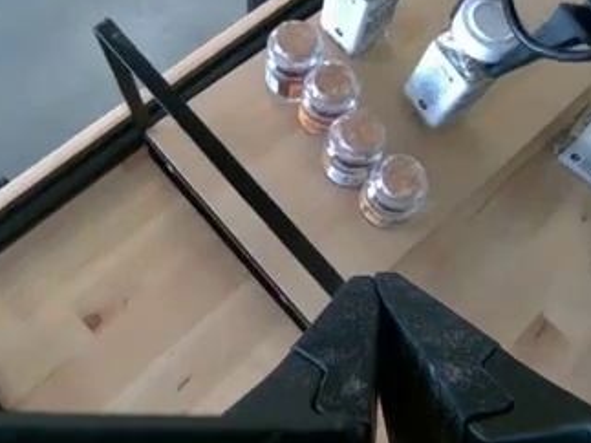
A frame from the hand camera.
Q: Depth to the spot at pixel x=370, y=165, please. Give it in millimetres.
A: Approx. 410 mm.
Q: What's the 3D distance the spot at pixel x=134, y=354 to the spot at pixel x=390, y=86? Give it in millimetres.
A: Approx. 287 mm.
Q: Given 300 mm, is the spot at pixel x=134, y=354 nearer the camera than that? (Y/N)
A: N.
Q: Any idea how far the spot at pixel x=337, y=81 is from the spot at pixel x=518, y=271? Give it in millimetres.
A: Approx. 219 mm.
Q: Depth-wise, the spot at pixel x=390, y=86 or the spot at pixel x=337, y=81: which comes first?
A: The spot at pixel x=337, y=81.
